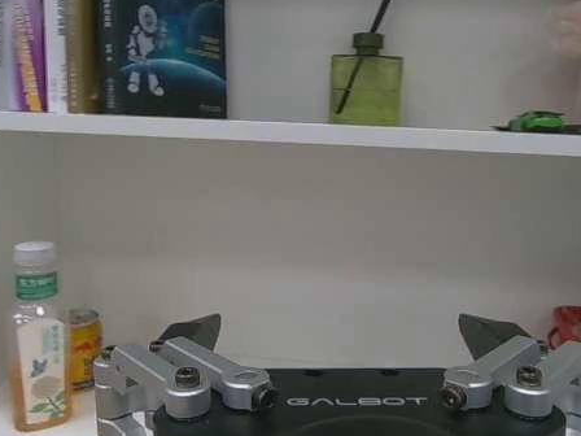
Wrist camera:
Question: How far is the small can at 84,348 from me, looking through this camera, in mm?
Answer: 621 mm or so.

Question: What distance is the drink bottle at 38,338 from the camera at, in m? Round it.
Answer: 0.54 m.

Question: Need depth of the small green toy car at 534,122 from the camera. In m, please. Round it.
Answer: Depth: 0.49 m.

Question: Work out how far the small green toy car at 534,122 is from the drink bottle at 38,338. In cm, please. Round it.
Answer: About 55 cm.

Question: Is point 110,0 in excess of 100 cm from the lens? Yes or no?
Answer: No

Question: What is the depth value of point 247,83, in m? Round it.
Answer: The depth is 0.67 m.

